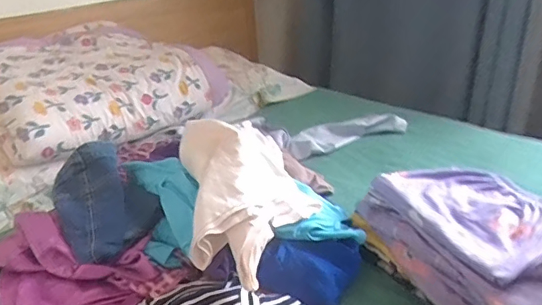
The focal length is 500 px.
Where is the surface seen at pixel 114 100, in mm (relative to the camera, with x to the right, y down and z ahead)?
(-353, -116, 1116)

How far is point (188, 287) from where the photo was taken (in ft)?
2.329

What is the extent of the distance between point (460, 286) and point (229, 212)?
0.326 m

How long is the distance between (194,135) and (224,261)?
0.235 metres

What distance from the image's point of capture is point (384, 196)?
84.6cm

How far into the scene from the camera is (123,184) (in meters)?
0.840

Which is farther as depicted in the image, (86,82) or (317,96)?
(317,96)

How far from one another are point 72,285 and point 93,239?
7.3 cm

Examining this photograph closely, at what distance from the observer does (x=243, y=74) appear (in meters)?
1.508

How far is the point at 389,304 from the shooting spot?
772 millimetres

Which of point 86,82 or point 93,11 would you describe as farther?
point 93,11

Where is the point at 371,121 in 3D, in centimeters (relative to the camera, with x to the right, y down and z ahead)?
(26.2, -8.2, 133.3)

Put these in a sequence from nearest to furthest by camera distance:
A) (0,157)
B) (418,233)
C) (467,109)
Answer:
(418,233) → (0,157) → (467,109)

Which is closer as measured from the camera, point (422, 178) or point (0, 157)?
point (422, 178)

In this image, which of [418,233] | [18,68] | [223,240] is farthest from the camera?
[18,68]

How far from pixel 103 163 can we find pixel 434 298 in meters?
0.555

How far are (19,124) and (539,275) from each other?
0.920 metres

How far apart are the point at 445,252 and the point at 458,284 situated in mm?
47

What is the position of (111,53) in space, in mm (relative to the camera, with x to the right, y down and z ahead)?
(-411, -255, 1275)

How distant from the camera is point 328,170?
3.905ft

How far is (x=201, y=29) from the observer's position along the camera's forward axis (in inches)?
68.91

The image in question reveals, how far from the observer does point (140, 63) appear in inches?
48.57

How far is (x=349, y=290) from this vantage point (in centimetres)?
78.4
